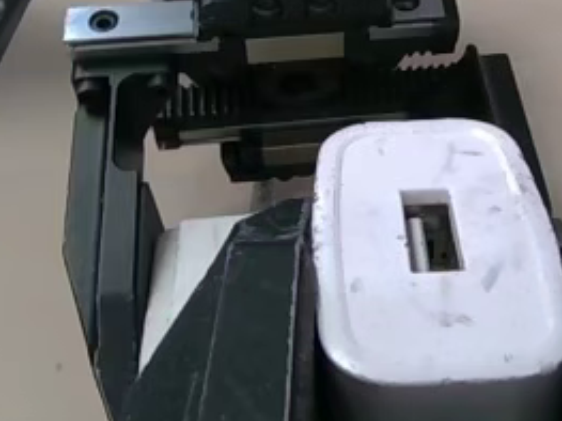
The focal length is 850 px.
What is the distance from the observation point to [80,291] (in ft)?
0.44

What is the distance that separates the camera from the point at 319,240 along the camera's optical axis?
79mm

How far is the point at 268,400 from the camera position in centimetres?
6.2

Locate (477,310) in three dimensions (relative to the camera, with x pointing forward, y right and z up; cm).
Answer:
(7.1, 1.7, -0.8)

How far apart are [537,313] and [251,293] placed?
2.4cm

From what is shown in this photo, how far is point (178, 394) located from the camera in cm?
6.5

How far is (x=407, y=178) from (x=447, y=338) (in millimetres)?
20

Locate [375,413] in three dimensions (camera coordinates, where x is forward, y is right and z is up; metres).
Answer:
(0.071, 0.008, -0.017)

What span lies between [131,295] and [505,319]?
0.07 metres

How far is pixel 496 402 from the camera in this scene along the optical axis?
69 mm

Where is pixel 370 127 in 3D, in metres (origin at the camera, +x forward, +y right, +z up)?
(0.093, 0.010, 0.009)

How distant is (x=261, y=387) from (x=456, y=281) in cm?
2.1

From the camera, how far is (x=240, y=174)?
177 mm

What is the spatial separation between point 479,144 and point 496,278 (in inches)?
0.74

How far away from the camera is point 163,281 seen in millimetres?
133

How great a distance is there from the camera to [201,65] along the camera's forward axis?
153 millimetres

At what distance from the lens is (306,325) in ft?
0.23
